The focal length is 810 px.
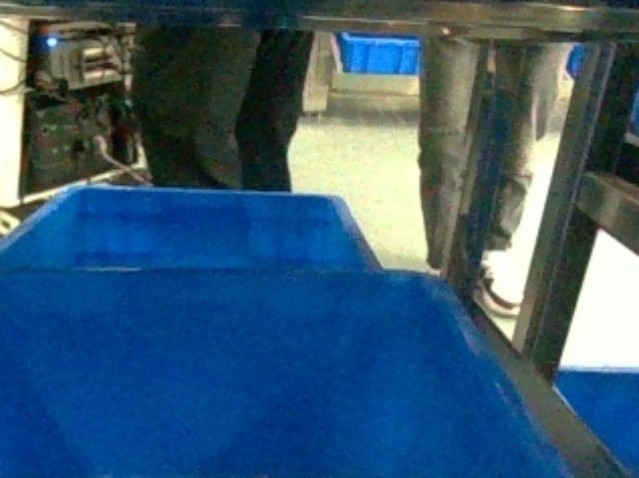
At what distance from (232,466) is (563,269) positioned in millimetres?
539

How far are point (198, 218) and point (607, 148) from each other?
0.472m

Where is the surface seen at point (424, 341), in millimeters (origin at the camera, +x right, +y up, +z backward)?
(68, -68, -533)

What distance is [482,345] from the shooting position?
463 millimetres

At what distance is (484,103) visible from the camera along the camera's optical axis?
954 millimetres

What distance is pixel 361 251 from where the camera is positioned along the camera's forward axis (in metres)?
0.781

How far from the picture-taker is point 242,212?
3.278ft

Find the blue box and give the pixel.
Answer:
[172, 376]

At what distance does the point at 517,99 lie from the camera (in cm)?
96.7

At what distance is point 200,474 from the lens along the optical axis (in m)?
0.575

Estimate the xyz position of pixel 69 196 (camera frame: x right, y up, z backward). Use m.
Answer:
(-0.288, 0.048, -0.926)

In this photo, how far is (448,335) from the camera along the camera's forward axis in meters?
0.489

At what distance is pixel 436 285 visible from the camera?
54.7cm
